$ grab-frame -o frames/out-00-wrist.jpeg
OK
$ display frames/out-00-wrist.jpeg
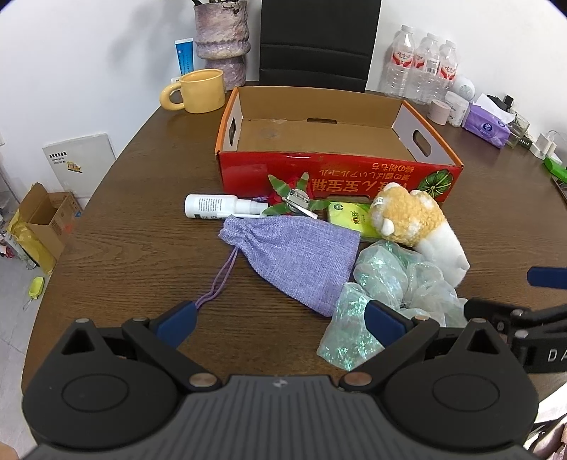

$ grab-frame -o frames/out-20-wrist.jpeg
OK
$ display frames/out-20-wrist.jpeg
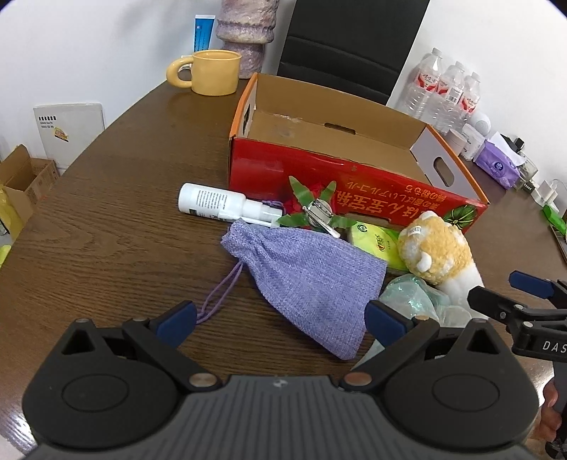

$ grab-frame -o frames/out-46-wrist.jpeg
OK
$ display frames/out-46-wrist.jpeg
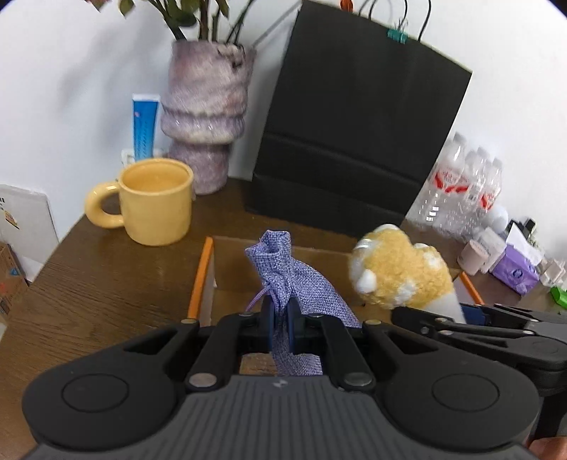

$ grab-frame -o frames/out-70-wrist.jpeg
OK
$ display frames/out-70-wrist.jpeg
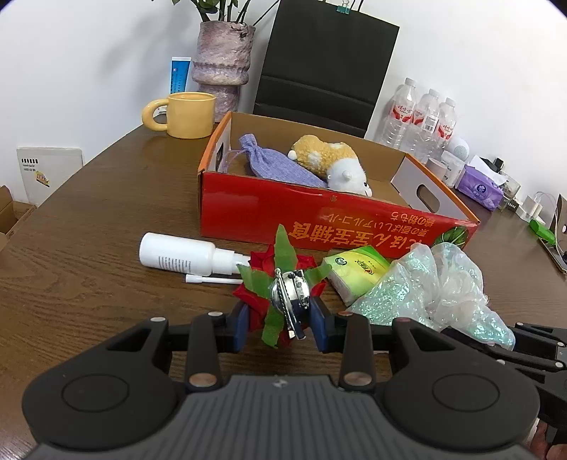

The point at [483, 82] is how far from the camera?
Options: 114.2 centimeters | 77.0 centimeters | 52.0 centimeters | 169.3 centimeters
52.0 centimeters
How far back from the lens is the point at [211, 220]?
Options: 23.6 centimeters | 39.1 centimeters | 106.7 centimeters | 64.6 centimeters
23.6 centimeters
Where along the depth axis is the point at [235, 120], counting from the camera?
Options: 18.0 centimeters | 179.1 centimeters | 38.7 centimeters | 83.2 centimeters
38.7 centimeters
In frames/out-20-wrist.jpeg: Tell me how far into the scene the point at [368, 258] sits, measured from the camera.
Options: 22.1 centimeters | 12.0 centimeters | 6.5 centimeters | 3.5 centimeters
22.1 centimeters
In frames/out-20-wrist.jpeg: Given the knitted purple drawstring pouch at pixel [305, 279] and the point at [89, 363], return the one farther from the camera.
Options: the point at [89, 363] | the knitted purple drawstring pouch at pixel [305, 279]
the knitted purple drawstring pouch at pixel [305, 279]
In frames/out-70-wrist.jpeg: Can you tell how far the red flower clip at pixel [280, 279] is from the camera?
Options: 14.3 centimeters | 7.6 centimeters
14.3 centimeters
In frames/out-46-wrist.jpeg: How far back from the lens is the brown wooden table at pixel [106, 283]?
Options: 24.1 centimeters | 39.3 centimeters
24.1 centimeters
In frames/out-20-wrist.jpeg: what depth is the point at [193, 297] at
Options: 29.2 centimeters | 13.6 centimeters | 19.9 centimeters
19.9 centimeters
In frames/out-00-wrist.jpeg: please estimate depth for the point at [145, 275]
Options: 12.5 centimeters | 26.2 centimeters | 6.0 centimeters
26.2 centimeters
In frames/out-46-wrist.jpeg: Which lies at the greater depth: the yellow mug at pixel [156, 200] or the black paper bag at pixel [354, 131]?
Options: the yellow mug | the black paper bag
the black paper bag
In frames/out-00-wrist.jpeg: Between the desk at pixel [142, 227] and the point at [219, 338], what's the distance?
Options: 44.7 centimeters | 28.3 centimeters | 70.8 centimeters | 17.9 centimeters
17.9 centimeters
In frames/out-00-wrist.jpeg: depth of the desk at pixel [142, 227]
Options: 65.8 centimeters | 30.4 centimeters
30.4 centimeters
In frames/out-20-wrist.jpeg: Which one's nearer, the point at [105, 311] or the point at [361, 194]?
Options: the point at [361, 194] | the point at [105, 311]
the point at [105, 311]
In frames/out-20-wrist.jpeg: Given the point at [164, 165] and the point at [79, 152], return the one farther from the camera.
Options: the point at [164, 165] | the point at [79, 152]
the point at [79, 152]
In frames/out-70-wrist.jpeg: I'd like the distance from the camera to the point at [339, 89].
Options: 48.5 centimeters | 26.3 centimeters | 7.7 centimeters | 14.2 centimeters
48.5 centimeters
